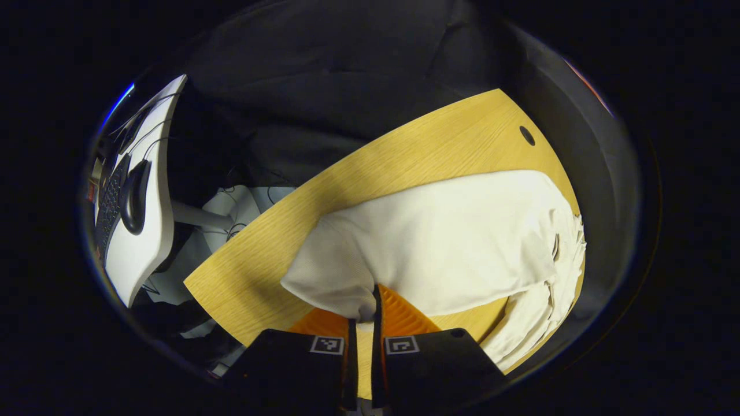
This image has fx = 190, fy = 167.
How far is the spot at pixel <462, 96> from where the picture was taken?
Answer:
The camera is 49 cm from the spot at pixel <462, 96>.
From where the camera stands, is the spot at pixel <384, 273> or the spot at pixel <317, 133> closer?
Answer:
The nearer one is the spot at pixel <384, 273>.
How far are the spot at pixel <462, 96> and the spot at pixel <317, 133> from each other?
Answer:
It comes to 61 cm.
